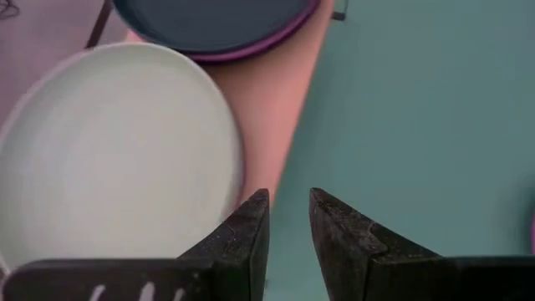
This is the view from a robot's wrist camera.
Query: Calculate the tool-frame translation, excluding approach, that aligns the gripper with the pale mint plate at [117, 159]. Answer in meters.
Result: Move 0.141 m to the left and 0.028 m down.
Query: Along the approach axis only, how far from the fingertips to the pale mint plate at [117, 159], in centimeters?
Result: Still 11.8 cm.
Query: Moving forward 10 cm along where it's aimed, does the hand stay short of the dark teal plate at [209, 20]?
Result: Yes.
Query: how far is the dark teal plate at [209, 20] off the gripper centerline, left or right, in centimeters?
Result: 6.3 cm to the left, approximately.
